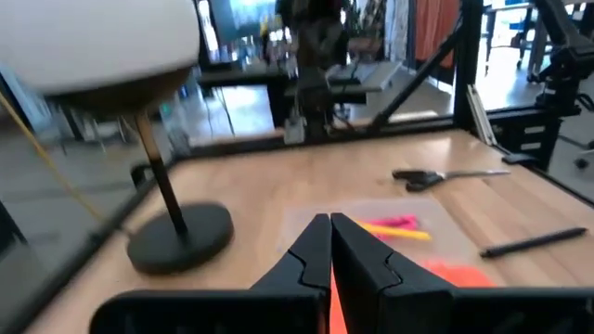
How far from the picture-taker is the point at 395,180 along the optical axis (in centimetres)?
56.0

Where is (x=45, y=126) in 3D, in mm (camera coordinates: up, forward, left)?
(594, 4069, 3482)

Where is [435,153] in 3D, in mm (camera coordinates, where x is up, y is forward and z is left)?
(35, 643, -293)

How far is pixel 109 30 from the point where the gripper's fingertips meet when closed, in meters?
0.281

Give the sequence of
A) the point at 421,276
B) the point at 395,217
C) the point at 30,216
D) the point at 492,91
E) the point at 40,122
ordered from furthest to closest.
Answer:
1. the point at 40,122
2. the point at 492,91
3. the point at 30,216
4. the point at 395,217
5. the point at 421,276

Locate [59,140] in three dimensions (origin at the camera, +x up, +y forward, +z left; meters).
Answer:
(0.384, 3.868, 3.116)

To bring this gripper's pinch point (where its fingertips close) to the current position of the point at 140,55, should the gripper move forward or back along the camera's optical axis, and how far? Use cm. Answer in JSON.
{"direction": "forward", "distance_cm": 17.6}

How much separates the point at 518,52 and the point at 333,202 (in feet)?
15.405

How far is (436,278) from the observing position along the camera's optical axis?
0.062 meters

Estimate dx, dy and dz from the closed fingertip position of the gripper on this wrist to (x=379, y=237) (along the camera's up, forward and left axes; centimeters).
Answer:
(-7.4, 30.7, -10.1)

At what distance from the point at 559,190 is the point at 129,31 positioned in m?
0.617

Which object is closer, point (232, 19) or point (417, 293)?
point (417, 293)

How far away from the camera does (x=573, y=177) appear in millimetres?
1962

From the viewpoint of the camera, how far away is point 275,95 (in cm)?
118.0

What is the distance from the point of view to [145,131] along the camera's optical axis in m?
0.379

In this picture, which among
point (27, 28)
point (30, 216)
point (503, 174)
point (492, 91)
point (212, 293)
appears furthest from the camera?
point (492, 91)

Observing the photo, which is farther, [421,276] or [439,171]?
[439,171]

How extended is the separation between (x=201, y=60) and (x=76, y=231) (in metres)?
1.692

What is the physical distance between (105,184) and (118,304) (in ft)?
10.594

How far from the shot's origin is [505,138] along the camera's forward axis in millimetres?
754

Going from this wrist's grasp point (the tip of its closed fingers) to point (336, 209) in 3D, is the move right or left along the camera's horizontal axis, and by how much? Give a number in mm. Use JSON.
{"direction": "right", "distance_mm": 51}

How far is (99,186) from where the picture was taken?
8.890ft

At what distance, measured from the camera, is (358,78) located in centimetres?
107.7

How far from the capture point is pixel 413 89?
723 mm

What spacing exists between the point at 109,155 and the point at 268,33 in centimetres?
369.8

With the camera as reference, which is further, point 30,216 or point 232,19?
point 30,216

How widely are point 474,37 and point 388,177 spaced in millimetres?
395
